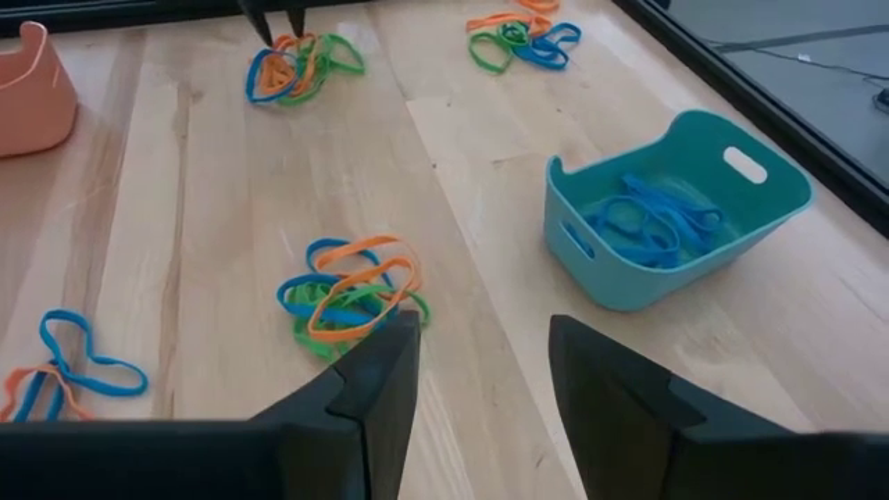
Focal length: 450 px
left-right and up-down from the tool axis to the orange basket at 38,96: 31 cm left, 5 cm up
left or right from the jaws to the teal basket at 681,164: Right
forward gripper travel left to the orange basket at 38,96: 25 cm
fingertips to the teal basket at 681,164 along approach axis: 25 cm
